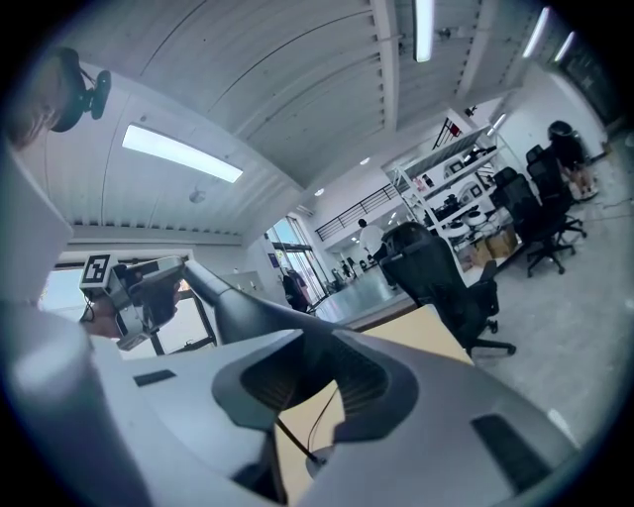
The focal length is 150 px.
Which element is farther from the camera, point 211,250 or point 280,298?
point 280,298

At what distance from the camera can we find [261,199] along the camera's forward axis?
246.6 centimetres

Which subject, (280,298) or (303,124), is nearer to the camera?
(303,124)

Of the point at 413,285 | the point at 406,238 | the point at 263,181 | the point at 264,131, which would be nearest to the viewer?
the point at 406,238

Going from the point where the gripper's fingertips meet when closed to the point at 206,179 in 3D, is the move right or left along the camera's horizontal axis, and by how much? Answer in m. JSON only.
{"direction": "left", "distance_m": 1.426}

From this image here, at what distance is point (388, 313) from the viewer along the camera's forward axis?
6.405 ft

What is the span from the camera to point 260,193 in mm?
2312

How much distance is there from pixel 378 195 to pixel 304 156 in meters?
3.541

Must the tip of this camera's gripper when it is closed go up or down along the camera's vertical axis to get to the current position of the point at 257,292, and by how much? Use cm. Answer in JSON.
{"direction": "down", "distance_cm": 55.2}

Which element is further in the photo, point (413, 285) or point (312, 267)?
point (312, 267)

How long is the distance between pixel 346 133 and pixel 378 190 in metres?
3.239

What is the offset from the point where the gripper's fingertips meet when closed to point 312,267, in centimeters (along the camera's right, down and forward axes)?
(-23.0, 30.3, 481.1)

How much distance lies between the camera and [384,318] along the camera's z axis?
6.290ft

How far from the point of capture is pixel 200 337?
1799mm

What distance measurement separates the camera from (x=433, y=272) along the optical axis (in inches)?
26.71

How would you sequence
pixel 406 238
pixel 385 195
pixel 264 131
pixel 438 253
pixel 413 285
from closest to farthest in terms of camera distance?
pixel 438 253 → pixel 406 238 → pixel 413 285 → pixel 264 131 → pixel 385 195

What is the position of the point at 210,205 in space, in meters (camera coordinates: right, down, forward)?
(-1.673, -0.795, 1.918)

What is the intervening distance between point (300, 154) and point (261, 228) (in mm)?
1682

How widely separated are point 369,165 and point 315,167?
10.869 ft

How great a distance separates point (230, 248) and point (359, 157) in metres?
3.061

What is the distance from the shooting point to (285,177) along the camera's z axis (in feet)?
6.643

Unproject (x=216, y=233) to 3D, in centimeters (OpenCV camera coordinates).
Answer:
(-205.7, -48.0, 260.6)

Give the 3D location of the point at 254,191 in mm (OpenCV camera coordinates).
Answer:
(-1064, -1066, 2188)

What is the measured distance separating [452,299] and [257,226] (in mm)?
3250

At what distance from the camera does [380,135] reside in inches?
79.79

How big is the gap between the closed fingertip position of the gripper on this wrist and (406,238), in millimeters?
795

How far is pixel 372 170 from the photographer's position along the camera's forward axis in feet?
15.008
